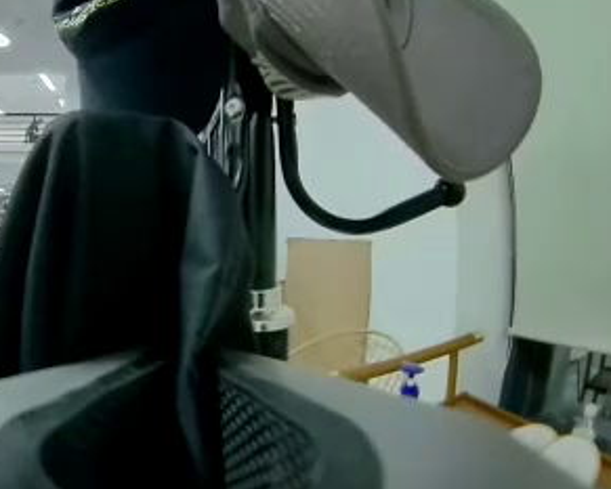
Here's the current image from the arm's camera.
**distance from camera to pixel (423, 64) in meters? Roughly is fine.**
The depth of pixel (423, 64) is 0.14 m.

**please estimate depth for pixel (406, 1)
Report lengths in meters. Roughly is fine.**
From the lens, pixel (406, 1) is about 0.16 m away.

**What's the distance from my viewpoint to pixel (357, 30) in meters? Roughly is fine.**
The distance from the camera to pixel (357, 30) is 0.07 m.

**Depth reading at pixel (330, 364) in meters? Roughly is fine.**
Measured from the camera, pixel (330, 364) is 1.23 m away.

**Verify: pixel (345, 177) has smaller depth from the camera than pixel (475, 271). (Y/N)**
N.

